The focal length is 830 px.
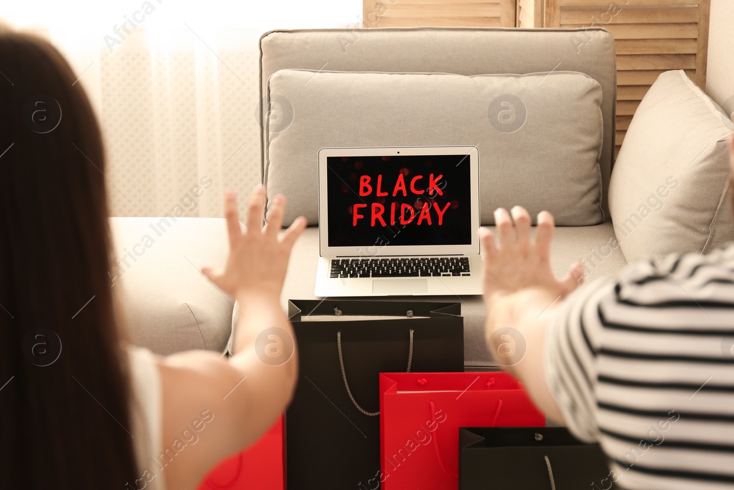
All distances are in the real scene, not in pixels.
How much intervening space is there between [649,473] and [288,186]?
152 centimetres

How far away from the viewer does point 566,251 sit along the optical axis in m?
1.90

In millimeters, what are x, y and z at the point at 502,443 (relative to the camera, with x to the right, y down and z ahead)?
(224, 327, 1368)

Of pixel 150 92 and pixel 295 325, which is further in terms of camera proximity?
pixel 150 92

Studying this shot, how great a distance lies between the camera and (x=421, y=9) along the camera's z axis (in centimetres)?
275

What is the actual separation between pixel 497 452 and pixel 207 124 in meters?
1.97

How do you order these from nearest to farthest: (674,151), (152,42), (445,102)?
(674,151)
(445,102)
(152,42)

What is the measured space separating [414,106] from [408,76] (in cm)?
11

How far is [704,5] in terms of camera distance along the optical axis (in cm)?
242

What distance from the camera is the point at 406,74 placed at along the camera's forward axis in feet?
7.04

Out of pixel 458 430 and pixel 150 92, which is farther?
pixel 150 92

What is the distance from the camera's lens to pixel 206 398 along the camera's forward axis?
69cm

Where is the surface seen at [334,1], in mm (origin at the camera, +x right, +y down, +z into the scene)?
(-109, -833, 2830)

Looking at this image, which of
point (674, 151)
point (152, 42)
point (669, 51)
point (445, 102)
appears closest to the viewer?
point (674, 151)

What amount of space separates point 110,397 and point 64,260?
109 mm

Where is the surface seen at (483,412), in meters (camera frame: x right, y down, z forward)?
(0.20, 0.29, 1.42)

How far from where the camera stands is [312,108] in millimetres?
2052

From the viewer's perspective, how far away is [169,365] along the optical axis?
2.33 feet

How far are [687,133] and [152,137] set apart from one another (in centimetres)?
193

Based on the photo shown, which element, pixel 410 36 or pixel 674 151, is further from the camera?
pixel 410 36

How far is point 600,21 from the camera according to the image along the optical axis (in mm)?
2486

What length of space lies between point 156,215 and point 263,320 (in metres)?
2.38

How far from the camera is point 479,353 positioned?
165 cm
